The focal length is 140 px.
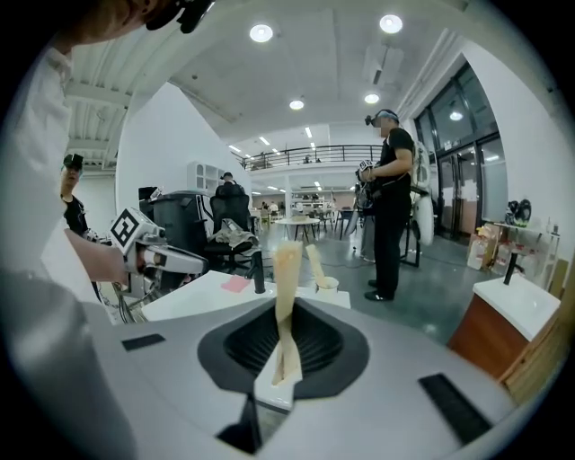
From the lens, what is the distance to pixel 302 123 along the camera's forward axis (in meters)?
5.478

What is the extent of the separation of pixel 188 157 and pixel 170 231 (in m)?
2.164

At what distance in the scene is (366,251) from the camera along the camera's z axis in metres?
1.859

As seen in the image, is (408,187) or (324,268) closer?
(408,187)

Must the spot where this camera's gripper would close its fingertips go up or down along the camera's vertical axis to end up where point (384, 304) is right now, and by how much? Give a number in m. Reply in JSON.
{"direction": "down", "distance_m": 0.586}

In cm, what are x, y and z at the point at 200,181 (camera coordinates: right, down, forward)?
(-193.7, -107.5, 254.2)

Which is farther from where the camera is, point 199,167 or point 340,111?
point 340,111

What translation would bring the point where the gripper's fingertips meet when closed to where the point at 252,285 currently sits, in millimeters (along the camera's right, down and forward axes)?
(-156, 186, 457)

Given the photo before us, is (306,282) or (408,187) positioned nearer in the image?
(408,187)

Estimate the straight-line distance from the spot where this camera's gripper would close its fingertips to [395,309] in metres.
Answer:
1.318

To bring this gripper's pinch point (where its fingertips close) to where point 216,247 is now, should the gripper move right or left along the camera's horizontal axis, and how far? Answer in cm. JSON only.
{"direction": "left", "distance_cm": 76.7}

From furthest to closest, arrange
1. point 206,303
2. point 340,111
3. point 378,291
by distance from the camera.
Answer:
point 340,111
point 378,291
point 206,303

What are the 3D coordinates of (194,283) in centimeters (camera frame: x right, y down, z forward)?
(-46.5, 25.6, 55.7)

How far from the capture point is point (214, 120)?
5.152 metres

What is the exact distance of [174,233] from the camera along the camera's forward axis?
1177 mm

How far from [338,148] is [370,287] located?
634.7 cm

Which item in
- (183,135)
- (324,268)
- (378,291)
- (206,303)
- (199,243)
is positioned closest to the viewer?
(206,303)

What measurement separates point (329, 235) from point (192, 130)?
4.243 metres

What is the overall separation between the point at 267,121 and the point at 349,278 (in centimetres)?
745.4

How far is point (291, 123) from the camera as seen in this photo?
556.2 cm

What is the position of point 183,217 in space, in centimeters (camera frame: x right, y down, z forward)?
(-112.5, -14.2, 121.8)

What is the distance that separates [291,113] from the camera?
499.1 cm

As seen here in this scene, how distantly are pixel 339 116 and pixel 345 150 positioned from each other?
1.578m

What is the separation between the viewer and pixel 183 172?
2.271 metres

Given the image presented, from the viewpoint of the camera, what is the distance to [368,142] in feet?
16.343

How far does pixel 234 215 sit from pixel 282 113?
6.168 metres

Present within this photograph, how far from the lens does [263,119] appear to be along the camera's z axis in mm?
5391
